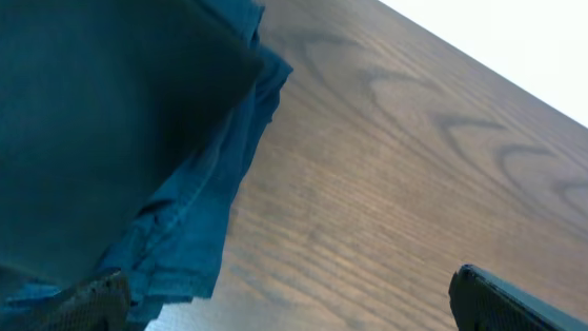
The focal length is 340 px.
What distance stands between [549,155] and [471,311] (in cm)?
47.5

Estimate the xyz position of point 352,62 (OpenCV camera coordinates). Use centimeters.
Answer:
(6.5, -11.4, 38.0)

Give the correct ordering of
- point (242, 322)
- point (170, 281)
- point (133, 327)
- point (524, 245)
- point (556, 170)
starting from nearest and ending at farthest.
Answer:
point (170, 281) < point (133, 327) < point (242, 322) < point (524, 245) < point (556, 170)

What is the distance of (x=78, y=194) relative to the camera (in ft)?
0.578

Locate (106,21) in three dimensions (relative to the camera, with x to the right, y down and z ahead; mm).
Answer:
(-97, -75, 175)

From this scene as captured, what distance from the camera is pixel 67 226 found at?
17.6 cm

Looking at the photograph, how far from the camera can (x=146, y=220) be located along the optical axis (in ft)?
0.712

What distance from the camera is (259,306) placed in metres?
0.320

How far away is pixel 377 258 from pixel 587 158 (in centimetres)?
35.9

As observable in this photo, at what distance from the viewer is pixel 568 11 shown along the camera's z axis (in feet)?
1.087

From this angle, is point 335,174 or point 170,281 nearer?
point 170,281

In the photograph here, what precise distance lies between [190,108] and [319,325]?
247mm

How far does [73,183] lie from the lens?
0.573 ft

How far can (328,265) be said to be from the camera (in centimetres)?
34.5

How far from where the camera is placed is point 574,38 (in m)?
0.357

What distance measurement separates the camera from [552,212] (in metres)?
0.445

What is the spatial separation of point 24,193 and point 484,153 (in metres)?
0.448

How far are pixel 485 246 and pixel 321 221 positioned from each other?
0.212 metres

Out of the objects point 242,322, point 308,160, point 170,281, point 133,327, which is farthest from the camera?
point 308,160

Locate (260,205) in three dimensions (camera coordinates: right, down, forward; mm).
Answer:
(-33, 38, 331)

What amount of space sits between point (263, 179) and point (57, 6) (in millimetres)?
212

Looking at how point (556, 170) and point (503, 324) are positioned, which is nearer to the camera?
point (503, 324)

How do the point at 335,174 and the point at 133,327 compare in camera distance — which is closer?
the point at 133,327
